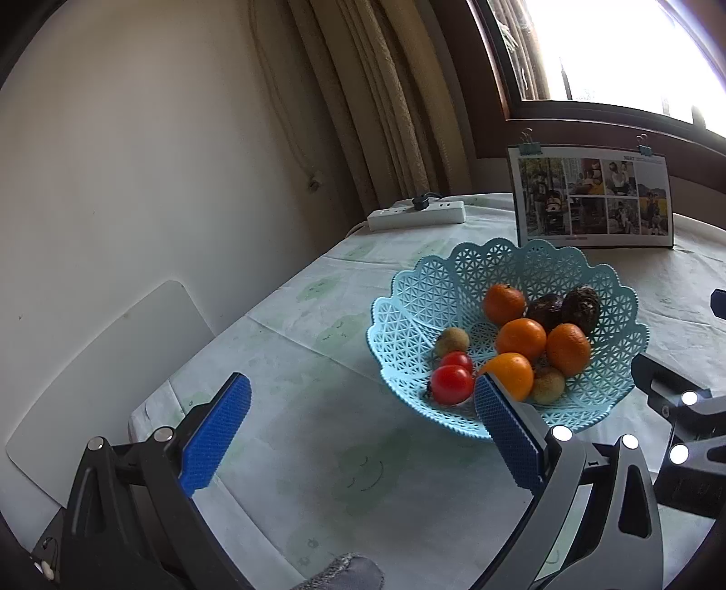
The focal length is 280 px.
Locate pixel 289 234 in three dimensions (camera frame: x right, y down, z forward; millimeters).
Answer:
(-199, -177, 755)

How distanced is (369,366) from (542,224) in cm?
29.1

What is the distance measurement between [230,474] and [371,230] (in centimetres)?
47.2

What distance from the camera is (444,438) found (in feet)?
0.547

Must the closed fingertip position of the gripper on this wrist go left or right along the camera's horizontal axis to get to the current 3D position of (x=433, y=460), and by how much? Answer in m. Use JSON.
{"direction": "right", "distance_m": 0.048}

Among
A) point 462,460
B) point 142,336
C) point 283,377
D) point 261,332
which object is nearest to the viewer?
point 462,460

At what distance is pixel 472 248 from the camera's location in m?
0.266

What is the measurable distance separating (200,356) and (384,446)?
287mm

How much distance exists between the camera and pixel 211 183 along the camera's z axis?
1.858 feet

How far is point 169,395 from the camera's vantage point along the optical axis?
0.278 meters

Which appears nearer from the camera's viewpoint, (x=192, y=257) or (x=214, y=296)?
(x=192, y=257)

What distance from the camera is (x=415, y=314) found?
245 mm

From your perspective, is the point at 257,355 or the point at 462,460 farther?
the point at 257,355

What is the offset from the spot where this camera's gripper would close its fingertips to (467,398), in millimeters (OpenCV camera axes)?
(70, 31, 33)

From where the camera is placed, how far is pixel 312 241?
32.14 inches

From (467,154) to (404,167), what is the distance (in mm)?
217

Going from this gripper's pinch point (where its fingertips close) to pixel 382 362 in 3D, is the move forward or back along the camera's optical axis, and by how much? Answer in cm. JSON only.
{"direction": "forward", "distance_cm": 4.9}

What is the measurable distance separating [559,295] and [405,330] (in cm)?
15.3

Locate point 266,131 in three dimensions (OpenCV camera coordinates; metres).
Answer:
(-0.257, -0.452, 0.635)

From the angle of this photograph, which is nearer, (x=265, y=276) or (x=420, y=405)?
(x=420, y=405)

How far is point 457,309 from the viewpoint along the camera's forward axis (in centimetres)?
25.7

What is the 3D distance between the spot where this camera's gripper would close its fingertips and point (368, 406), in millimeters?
94

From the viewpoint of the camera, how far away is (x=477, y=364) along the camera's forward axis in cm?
20.6

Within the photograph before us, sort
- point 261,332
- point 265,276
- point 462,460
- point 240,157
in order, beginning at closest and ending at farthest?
point 462,460 → point 261,332 → point 240,157 → point 265,276

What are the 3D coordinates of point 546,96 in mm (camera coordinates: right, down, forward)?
(616, -663, 582)

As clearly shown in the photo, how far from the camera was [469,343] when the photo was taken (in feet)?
0.745

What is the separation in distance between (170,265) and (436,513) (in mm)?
661
